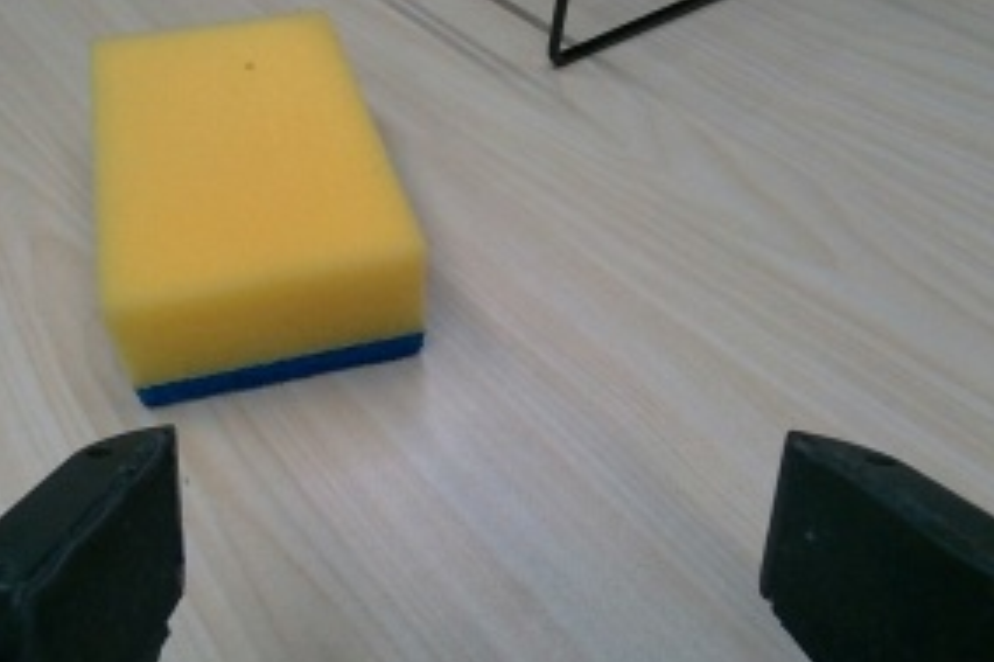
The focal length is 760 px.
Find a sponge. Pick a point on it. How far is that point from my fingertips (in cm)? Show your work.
Where the fingertips would meet: at (457, 468), depth ≈ 11.2 cm
Sponge: at (260, 243), depth ≈ 16.3 cm
Forward = object depth - fingertip depth = 16.3 - 11.2 = 5.1 cm
Right of the fingertips ≈ -3.8 cm
Down from the fingertips ≈ -4.4 cm
Straight-line distance = √(forward² + right² + down²) = √(5.1² + (-3.8)² + (-4.4)²) = 7.7 cm
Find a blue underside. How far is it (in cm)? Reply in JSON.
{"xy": [369, 352], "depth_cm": 18.2}
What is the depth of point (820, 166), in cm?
22.9
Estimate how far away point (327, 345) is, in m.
0.176
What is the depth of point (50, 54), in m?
0.272
